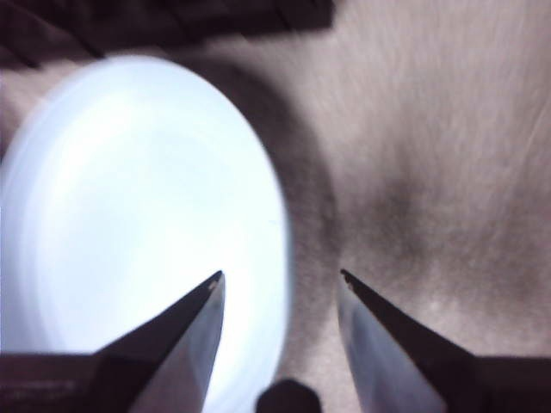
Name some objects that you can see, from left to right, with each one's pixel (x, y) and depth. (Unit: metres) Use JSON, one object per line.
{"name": "black plastic object", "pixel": [32, 32], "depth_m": 0.214}
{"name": "white plate", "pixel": [136, 181], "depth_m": 0.218}

